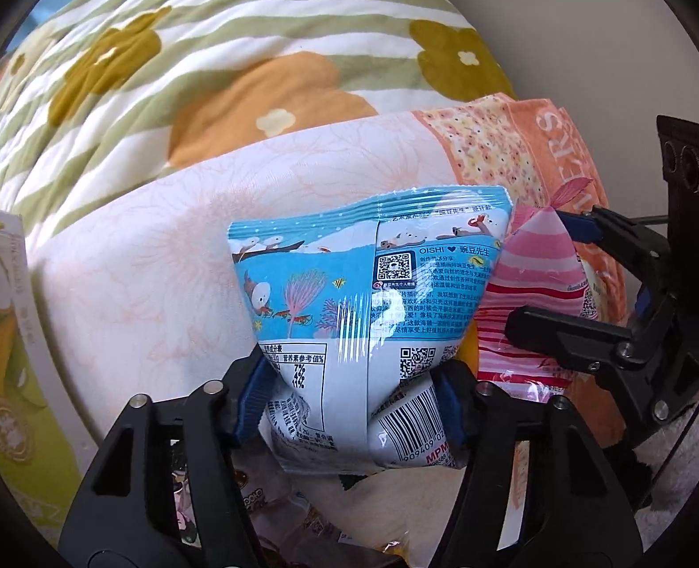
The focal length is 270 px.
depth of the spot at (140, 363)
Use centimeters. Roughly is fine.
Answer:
10 cm from the camera.
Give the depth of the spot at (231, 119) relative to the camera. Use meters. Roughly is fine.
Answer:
I'd estimate 0.28 m.
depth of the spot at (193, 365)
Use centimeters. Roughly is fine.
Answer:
About 11 cm.
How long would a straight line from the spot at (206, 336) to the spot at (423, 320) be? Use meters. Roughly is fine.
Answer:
roughly 0.10 m
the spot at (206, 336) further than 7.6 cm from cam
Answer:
Yes.
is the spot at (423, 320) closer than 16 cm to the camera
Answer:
Yes.
